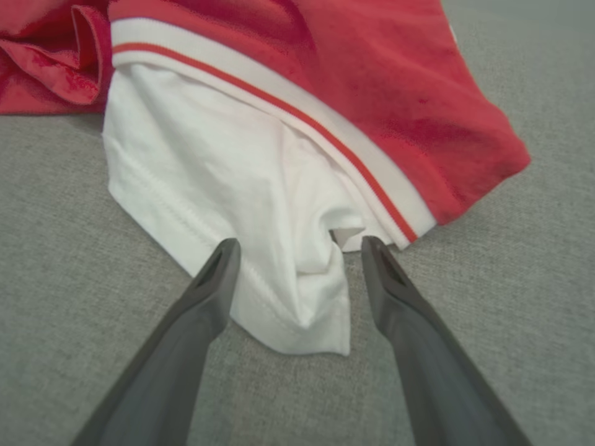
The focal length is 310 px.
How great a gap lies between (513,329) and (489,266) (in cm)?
2.4

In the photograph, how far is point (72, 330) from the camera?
10.6 cm

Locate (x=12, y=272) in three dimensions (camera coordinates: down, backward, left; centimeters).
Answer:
(2.0, -11.6, 11.5)

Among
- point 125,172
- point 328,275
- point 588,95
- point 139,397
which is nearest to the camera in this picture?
point 139,397

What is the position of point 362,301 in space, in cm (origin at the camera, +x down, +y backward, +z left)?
(2.8, -11.0, -2.3)

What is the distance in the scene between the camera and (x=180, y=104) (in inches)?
4.55

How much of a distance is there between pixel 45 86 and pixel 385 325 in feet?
0.664

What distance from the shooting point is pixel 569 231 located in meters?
0.128

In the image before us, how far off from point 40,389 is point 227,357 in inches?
2.57

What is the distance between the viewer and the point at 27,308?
0.110m

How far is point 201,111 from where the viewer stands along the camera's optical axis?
4.55 inches

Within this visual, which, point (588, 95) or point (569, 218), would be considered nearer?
point (569, 218)

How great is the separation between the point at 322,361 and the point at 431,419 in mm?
45

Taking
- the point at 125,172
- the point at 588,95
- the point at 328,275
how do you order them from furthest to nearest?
1. the point at 588,95
2. the point at 125,172
3. the point at 328,275

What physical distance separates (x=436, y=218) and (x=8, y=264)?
0.170 metres

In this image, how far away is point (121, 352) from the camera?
10.3 centimetres

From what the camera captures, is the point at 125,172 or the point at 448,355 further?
the point at 125,172

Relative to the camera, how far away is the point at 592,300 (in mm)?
112

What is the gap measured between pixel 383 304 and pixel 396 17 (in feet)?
0.334

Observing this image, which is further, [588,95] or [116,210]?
[588,95]

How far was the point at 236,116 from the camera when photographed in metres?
0.119

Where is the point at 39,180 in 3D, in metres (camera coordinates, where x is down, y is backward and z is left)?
(-0.020, -0.137, 0.121)

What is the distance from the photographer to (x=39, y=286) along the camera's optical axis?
0.371 feet
